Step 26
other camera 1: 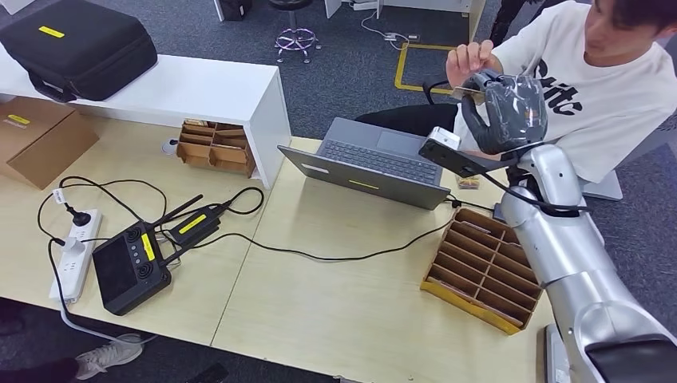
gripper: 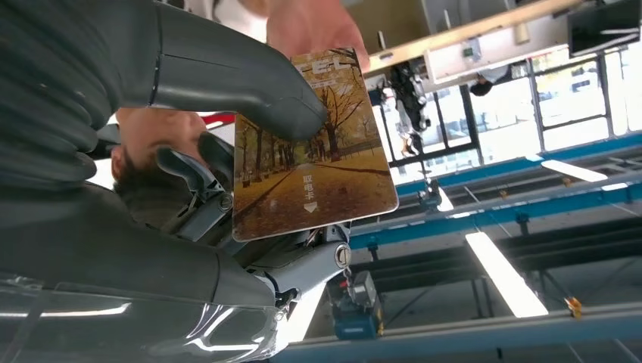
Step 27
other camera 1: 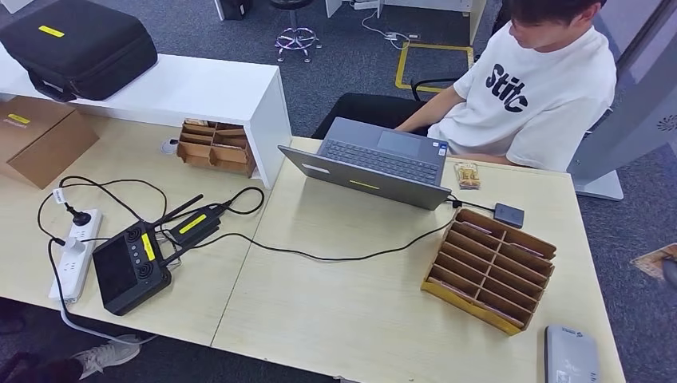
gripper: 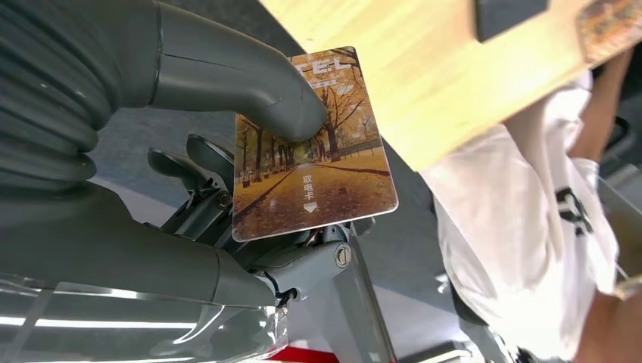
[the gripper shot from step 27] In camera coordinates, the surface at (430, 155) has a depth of 0.48m.
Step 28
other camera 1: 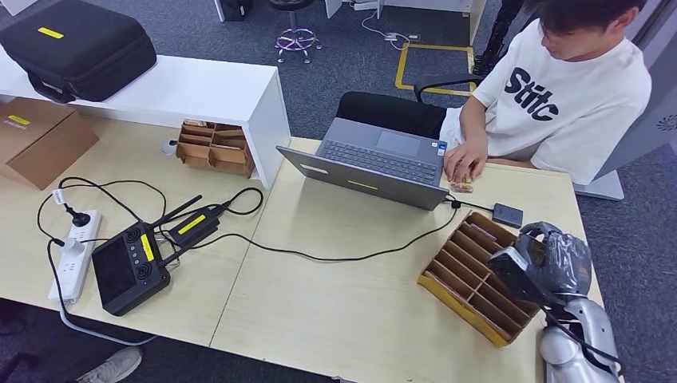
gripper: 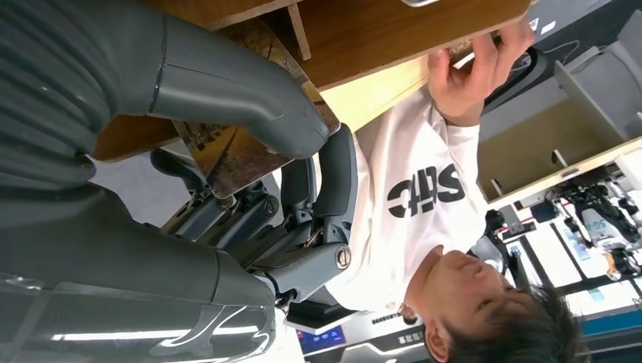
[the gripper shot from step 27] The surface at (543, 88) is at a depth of 0.42m.
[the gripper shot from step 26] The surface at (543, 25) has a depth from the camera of 2.23m.
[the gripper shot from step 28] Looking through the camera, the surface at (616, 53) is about 2.11m away.
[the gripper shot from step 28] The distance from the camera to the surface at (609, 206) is 2.95m.
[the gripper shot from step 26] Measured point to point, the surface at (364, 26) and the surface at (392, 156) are 3.97m apart.
